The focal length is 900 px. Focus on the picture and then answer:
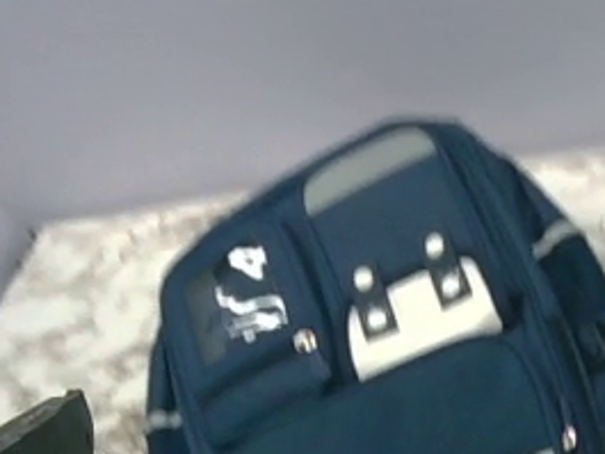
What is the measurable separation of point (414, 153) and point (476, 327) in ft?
0.499

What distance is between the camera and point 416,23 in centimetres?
79.5

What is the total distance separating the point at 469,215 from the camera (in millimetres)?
653

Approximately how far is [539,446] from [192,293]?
1.050 feet

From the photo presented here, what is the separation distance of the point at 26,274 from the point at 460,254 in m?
0.637

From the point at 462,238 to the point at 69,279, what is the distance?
559 mm

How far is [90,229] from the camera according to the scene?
110.8 centimetres

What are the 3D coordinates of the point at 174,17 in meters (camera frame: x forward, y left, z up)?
(0.867, 0.118, 0.195)

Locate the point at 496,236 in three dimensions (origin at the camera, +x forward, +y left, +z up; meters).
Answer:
(0.643, -0.141, -0.007)

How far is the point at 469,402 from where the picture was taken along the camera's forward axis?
57.5 centimetres

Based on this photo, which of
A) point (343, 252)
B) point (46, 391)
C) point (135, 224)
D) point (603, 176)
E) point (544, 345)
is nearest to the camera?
point (544, 345)

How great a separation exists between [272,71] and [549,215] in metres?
0.336

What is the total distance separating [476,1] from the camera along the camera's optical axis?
760 mm

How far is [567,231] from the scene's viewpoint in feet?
2.135

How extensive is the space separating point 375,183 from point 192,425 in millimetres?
232

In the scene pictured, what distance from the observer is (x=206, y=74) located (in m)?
0.910

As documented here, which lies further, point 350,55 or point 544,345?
point 350,55

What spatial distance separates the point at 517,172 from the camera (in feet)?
2.257

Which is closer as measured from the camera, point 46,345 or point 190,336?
point 190,336

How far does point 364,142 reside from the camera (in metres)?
0.715

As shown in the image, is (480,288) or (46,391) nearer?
(480,288)

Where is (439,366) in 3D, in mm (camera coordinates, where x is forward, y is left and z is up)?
(601, -94, -95)

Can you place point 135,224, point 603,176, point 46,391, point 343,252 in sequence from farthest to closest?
point 135,224 > point 46,391 > point 603,176 > point 343,252
